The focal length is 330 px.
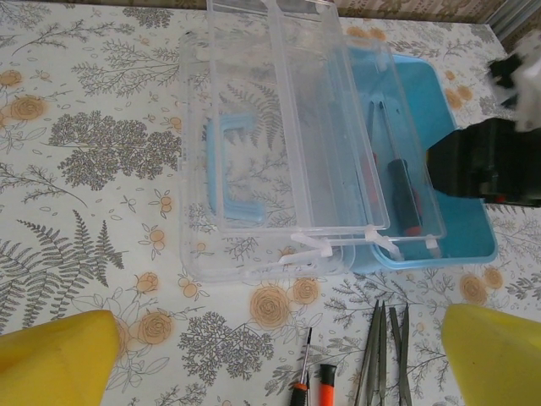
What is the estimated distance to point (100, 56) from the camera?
0.370 metres

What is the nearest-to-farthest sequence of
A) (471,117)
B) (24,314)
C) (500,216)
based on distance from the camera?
(24,314), (500,216), (471,117)

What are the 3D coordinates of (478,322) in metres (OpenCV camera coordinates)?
(0.049, 0.028, 0.078)

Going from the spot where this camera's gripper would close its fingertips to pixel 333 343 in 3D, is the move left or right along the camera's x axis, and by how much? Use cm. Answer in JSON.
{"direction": "right", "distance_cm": 5.8}

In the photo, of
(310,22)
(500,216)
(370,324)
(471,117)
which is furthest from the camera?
(471,117)

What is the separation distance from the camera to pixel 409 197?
1.300 feet

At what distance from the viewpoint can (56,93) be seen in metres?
0.339

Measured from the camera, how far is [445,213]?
384 millimetres

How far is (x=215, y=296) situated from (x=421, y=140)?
32.0 centimetres

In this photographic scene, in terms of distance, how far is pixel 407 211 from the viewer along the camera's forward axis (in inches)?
15.50

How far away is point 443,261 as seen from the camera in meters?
0.309

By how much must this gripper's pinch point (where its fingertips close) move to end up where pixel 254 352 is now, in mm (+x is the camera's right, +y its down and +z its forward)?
(-20, 102, 208)

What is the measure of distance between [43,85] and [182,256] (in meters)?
0.232

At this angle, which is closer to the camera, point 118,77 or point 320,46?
point 320,46

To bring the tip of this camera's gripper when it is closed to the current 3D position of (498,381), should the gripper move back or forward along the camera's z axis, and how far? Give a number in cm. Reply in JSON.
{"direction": "back", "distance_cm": 2.2}

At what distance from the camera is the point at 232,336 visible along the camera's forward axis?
0.301 m

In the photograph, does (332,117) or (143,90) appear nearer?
(332,117)

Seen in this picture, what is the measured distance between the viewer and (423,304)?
1.223ft

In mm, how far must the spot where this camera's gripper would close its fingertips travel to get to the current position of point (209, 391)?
232

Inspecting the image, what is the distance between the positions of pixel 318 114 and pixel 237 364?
245mm

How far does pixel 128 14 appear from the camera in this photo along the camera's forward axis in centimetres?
40.4

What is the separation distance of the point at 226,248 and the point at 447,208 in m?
0.260

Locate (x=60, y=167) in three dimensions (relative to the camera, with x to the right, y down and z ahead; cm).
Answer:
(-20.4, -3.5, 31.3)

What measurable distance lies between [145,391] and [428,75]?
0.464m

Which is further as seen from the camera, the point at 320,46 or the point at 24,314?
the point at 320,46

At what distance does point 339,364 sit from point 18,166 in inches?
14.07

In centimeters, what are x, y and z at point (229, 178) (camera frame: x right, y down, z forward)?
(-4.8, -2.7, 35.9)
